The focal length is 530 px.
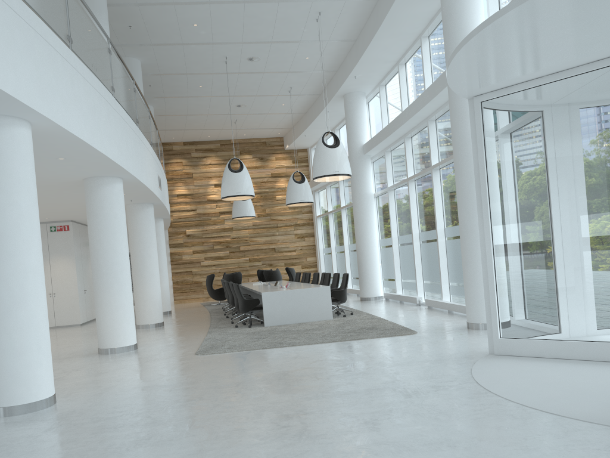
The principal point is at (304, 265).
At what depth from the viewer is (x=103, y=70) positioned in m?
8.14

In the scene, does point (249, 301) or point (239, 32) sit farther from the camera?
point (239, 32)

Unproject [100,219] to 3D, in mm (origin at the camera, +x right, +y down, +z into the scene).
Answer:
(-3549, -797, 9189)

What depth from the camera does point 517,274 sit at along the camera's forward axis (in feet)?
20.2

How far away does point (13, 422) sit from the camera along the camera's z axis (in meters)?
5.16

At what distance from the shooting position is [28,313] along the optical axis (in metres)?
5.54

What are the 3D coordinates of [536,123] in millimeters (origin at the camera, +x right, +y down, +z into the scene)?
(2592, -1588, 5917)

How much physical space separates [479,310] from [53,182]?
25.1ft

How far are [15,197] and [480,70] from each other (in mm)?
4986

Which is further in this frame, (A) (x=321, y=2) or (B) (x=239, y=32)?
(B) (x=239, y=32)

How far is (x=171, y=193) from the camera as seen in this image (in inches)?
862

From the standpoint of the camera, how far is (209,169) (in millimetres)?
22159

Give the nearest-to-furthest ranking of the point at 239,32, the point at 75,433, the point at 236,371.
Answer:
1. the point at 75,433
2. the point at 236,371
3. the point at 239,32

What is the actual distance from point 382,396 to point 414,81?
9.90m

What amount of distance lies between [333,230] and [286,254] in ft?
8.63

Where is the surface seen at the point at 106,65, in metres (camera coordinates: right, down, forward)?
(-3.12, -3.14, 8.31)

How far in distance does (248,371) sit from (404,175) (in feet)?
29.1

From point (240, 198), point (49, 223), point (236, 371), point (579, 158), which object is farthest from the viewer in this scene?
point (49, 223)

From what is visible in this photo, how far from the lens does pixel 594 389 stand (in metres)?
4.59

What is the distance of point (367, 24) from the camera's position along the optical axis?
12.2 metres

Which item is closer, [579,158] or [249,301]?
[579,158]

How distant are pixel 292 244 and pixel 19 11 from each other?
17.7 metres

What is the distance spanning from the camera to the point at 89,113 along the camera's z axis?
7.08 m
